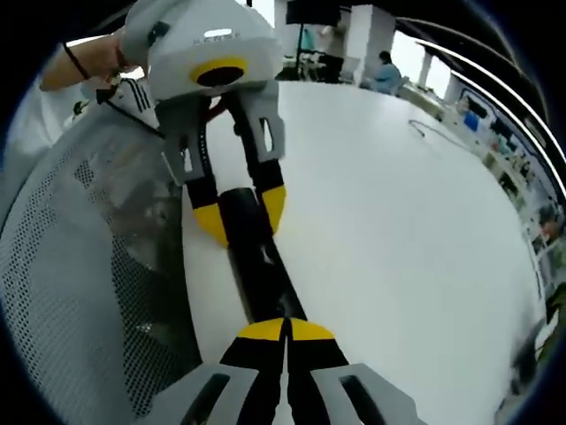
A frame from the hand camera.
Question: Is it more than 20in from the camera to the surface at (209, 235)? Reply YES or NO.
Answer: NO

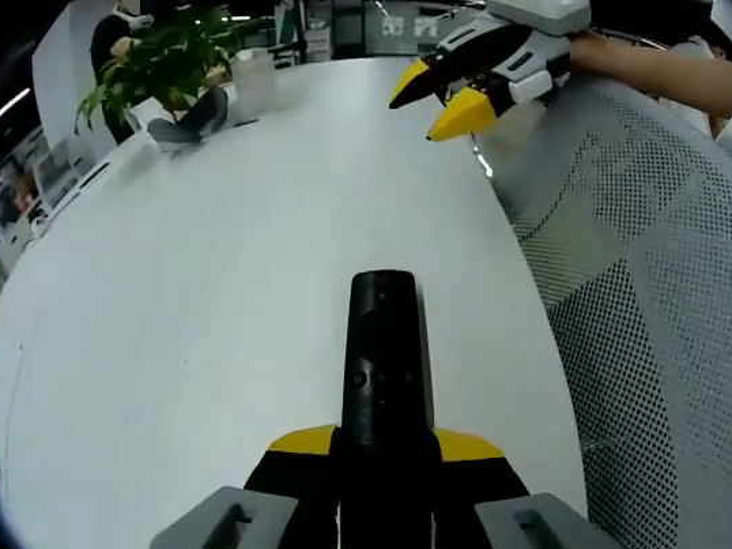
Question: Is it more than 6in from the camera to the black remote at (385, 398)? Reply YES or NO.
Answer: NO

